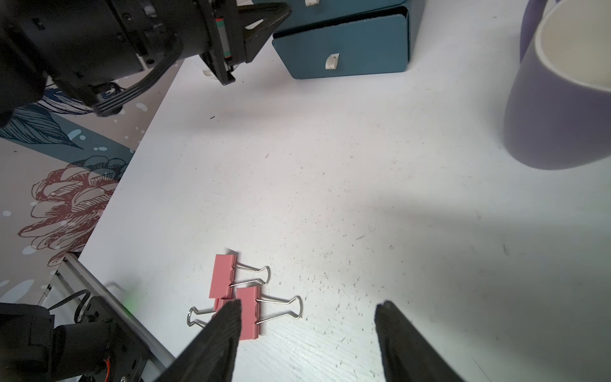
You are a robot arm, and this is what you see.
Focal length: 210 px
Query: Which would a lidar pulse from the camera bounce back from later: the pink binder clip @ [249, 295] or the mug?
a: the mug
b: the pink binder clip
Result: b
Query: Which of the pink binder clip or the mug leaves more empty space between itself and the bottom of the image?
a: the mug
b: the pink binder clip
Result: a
Query: Suppose I flip the picture like a mirror. Where does the mug land relative to the pink binder clip: left or right?
a: left
b: right
Result: a
Query: If you read the image row by row starting at the bottom edge, which of the mug or the pink binder clip comes up first?
a: the pink binder clip
b: the mug
Result: a
Query: Would a robot that believes the pink binder clip is further right than the mug in this view be mistaken?
a: yes
b: no
Result: a
